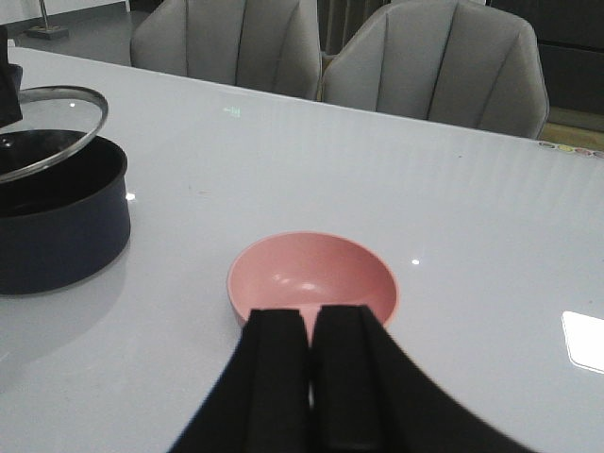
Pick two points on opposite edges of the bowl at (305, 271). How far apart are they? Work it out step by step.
Real size: about 13.3 cm
Edge pixels: (230, 297), (389, 269)
Size in the image = sqrt((389 - 230)^2 + (297 - 269)^2) = 161 px
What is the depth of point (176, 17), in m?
1.147
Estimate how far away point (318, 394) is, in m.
0.089
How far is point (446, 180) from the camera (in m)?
0.656
